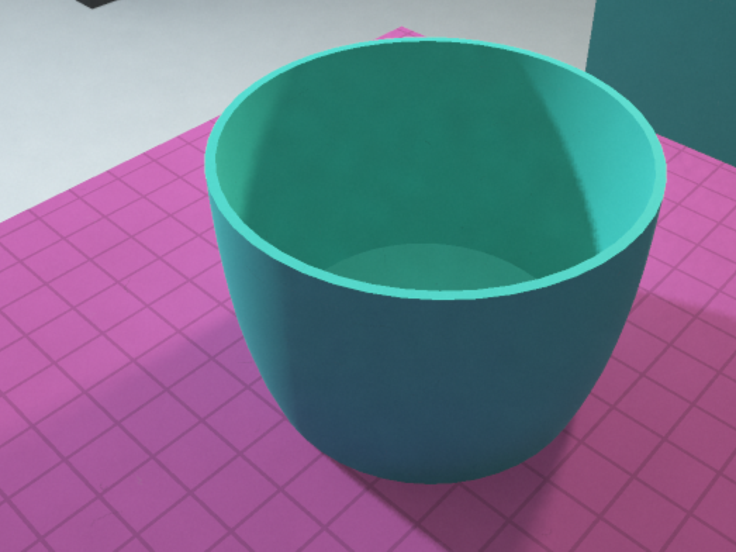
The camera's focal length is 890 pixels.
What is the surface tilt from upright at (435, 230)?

About 15 degrees

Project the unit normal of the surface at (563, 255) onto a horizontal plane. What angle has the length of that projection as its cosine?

About 12 degrees

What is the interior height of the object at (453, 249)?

About 10 cm

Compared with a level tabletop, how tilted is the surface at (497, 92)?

About 89 degrees

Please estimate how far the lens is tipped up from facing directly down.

About 48 degrees

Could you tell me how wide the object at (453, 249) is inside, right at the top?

About 15 cm

